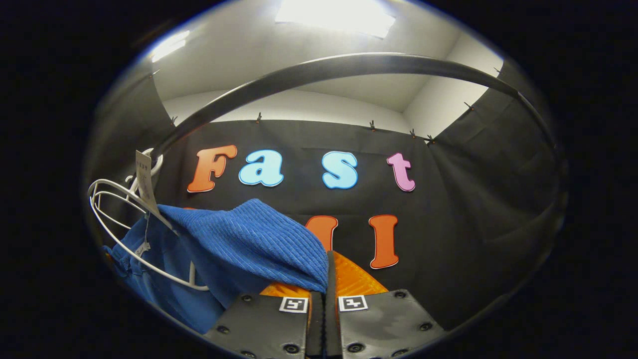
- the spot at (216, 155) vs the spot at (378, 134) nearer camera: the spot at (216, 155)
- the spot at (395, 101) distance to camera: 213 centimetres
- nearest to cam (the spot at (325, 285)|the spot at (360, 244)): the spot at (325, 285)
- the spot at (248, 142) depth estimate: 100 centimetres
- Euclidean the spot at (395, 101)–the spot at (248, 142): 241 centimetres
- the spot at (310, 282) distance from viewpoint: 9 centimetres
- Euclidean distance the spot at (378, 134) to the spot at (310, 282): 138 centimetres
